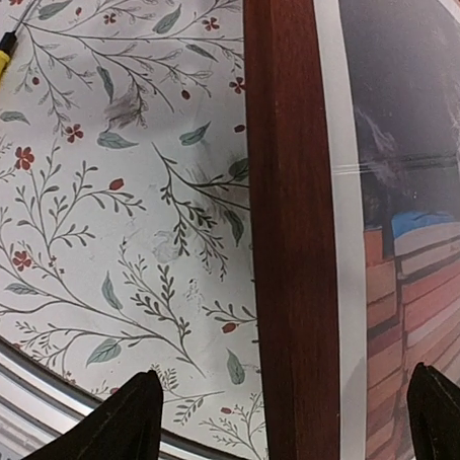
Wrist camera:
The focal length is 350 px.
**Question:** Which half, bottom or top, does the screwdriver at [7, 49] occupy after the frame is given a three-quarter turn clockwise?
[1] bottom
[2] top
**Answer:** 1

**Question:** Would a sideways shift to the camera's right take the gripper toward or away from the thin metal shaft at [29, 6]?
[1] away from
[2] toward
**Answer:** 1

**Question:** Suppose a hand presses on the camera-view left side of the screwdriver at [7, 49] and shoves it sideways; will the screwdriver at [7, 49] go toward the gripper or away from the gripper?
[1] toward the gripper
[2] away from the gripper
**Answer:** 1

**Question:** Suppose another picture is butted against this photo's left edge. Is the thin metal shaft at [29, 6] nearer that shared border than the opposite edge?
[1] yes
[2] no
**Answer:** 1

